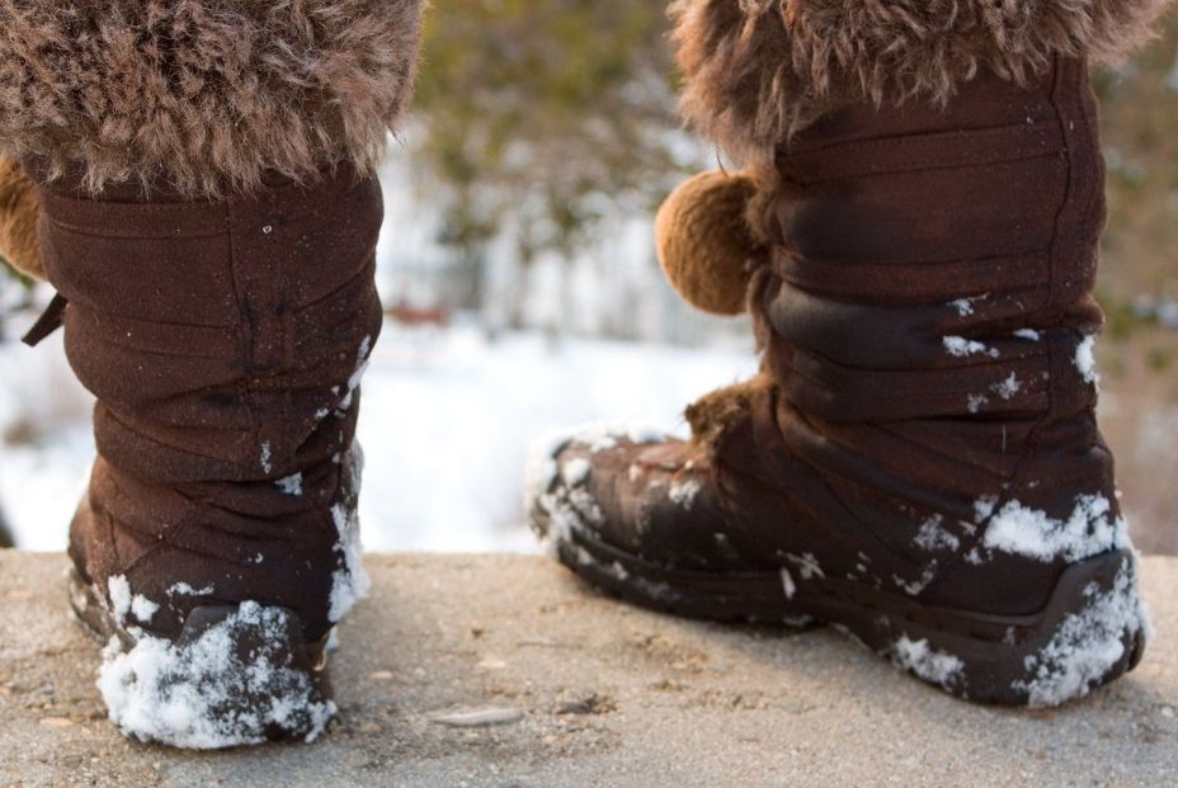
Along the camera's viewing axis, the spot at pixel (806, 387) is 32.3 inches out.
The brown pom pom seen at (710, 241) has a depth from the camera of 34.5 inches.
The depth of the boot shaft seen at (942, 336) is 30.7 inches.
